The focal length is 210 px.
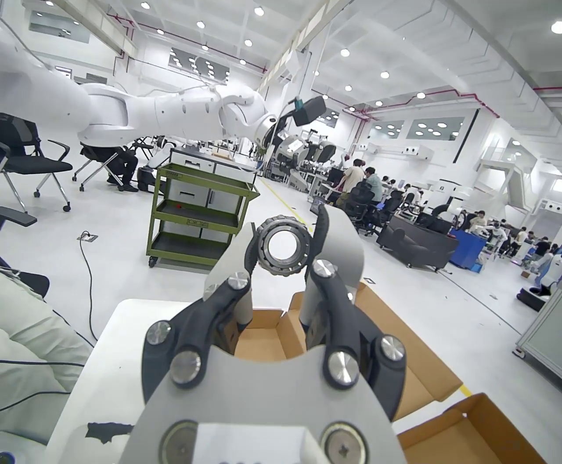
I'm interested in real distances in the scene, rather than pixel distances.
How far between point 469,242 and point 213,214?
4163 millimetres

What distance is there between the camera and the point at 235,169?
1645 millimetres

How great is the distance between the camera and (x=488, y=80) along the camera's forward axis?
348.1 centimetres

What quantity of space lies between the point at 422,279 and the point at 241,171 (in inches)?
115.15

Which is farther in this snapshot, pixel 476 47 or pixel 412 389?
pixel 476 47

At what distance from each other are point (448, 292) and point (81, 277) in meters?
3.876

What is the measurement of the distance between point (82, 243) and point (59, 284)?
0.488 m

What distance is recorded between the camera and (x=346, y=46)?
4246 mm

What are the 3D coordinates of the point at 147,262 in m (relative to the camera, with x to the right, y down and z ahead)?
(-0.986, 0.305, 1.587)

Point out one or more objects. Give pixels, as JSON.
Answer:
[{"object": "bearing ring", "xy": [283, 267]}]

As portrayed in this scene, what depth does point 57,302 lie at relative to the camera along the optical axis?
41.56 inches

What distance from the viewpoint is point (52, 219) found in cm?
167.4

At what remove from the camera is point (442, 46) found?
318.7 cm

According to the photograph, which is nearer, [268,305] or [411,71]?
[268,305]

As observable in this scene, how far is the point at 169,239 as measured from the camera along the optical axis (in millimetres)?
1693

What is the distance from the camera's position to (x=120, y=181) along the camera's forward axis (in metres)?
2.647

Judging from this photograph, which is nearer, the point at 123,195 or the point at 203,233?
the point at 203,233

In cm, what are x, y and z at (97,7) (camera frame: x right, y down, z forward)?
(-427.4, -517.2, 436.3)
